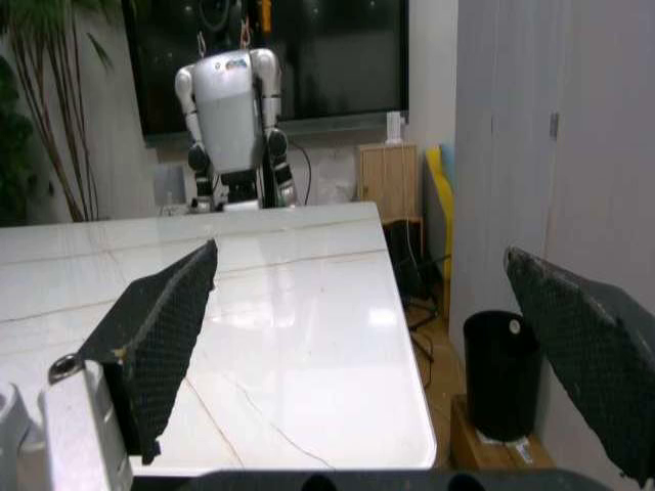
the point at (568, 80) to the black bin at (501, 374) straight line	61.8 centimetres
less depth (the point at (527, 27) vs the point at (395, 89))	the point at (527, 27)
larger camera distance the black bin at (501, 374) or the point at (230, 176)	the point at (230, 176)
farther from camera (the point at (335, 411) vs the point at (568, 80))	the point at (568, 80)
